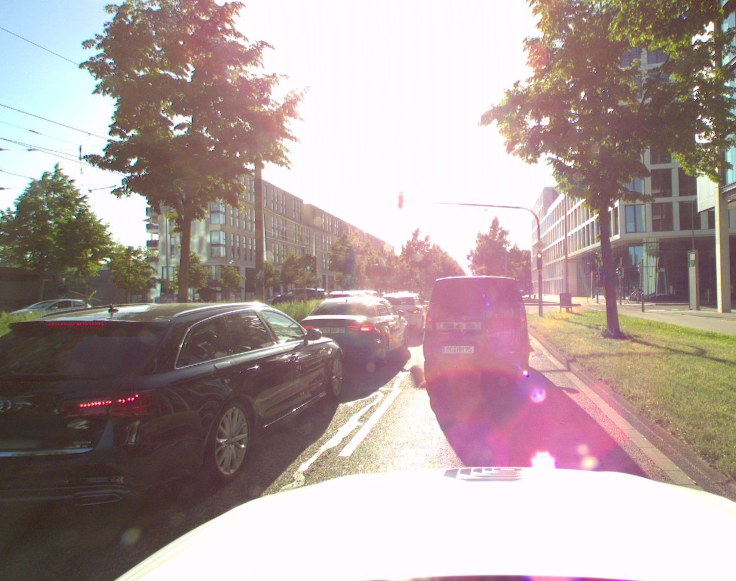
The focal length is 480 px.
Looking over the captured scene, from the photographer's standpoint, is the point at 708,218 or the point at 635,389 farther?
the point at 708,218

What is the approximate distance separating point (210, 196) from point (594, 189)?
12.1m

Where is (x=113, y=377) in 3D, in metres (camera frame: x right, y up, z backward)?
(-1.53, -0.54, -3.48)

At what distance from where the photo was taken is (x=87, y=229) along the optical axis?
26.8 metres

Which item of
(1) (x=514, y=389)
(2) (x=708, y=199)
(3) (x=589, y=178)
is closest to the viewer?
(1) (x=514, y=389)

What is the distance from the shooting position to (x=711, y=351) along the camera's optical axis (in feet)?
28.9

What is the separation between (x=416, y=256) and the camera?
68.5m

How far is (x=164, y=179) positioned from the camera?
1334cm

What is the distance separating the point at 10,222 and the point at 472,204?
110ft

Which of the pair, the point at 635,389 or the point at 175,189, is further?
the point at 175,189

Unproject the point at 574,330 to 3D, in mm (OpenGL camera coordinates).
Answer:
(6671, -1274, -14271)

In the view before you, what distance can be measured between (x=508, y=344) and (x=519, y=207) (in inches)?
663

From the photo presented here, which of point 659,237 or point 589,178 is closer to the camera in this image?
point 589,178

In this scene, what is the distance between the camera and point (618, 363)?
779cm

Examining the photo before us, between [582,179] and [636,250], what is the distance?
42.9 m

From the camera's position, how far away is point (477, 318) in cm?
737

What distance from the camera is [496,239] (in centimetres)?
6834

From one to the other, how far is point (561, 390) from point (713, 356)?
4208mm

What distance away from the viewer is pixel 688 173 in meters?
12.7

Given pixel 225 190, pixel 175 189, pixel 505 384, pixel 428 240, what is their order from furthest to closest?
pixel 428 240 → pixel 225 190 → pixel 175 189 → pixel 505 384

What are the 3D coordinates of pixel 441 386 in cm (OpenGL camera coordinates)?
(123, -150, -748)

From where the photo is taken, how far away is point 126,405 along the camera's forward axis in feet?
11.6

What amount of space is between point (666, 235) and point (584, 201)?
1486 inches
